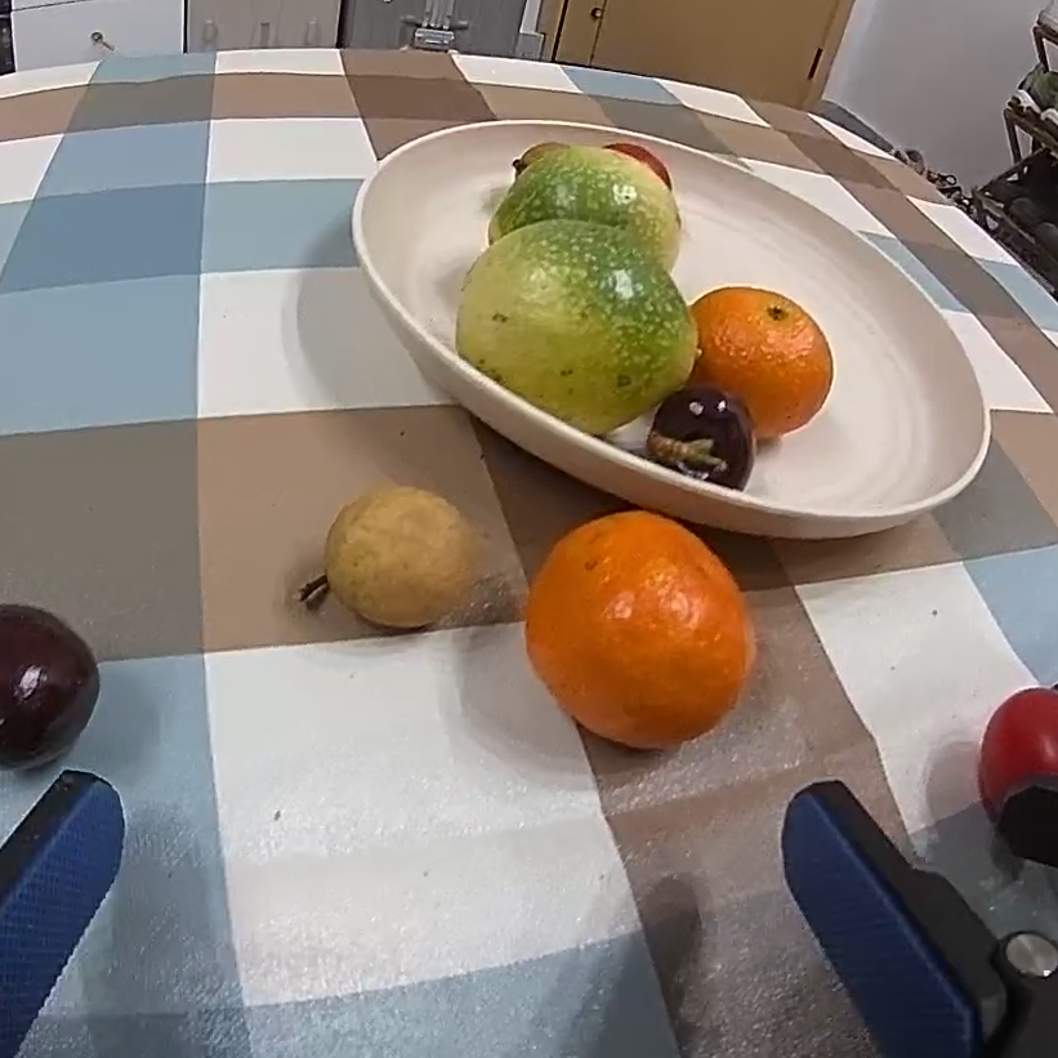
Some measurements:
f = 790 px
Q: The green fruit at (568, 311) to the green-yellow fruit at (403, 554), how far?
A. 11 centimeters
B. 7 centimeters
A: B. 7 centimeters
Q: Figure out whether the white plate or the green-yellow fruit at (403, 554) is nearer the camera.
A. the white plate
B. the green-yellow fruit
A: B. the green-yellow fruit
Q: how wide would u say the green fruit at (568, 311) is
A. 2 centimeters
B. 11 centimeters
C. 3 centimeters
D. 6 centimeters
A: D. 6 centimeters
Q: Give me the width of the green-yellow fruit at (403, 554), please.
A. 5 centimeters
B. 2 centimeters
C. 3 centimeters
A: C. 3 centimeters
